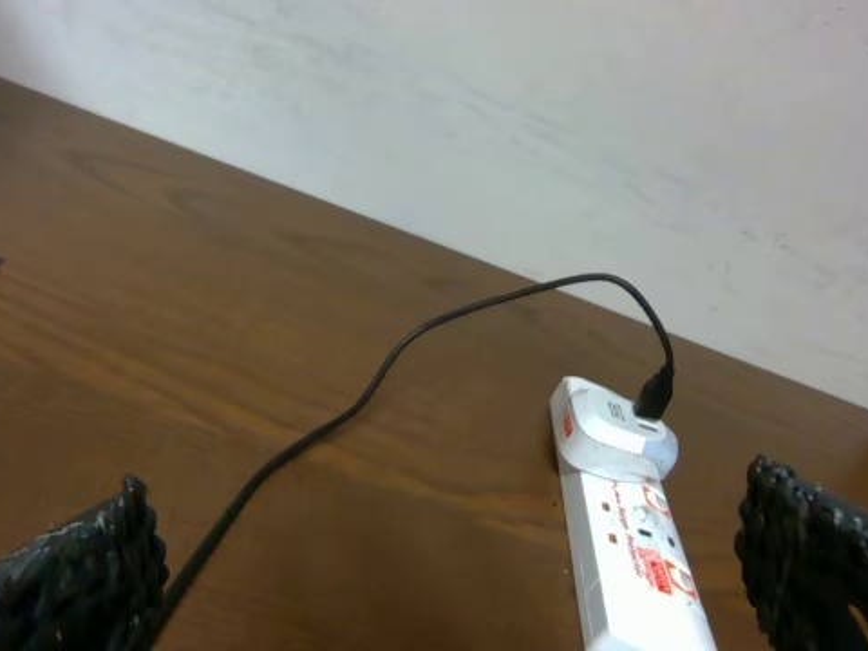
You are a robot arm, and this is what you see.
Does the white plug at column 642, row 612 appear on the right-hand side relative to the gripper?
[1] Yes
[2] No

[1]

tell me up or down in the wrist image to point at the white plug
[1] up
[2] down

[2]

